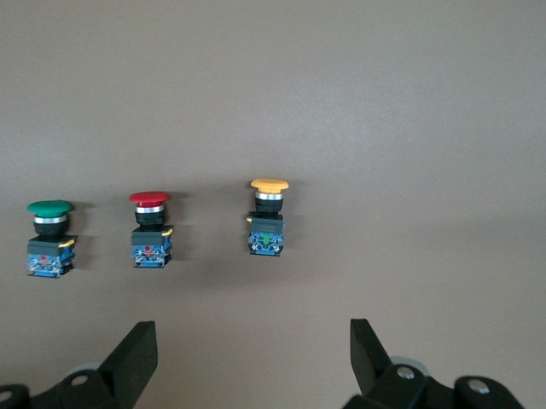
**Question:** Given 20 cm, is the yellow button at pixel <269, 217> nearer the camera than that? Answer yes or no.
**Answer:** No

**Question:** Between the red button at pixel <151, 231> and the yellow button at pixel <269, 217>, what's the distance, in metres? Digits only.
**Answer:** 0.124

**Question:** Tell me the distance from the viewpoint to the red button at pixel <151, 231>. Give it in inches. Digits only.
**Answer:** 13.6

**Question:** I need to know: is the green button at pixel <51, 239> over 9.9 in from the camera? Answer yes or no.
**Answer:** Yes

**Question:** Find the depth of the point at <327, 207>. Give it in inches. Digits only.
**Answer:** 14.4

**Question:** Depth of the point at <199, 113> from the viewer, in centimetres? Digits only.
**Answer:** 35.0

